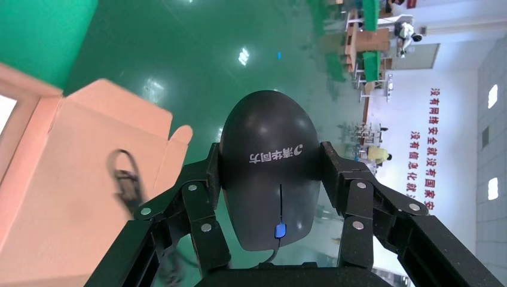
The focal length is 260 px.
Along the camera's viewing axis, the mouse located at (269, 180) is 13.4 cm out.
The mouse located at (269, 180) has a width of 5.6 cm.
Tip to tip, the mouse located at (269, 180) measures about 9.0 cm.
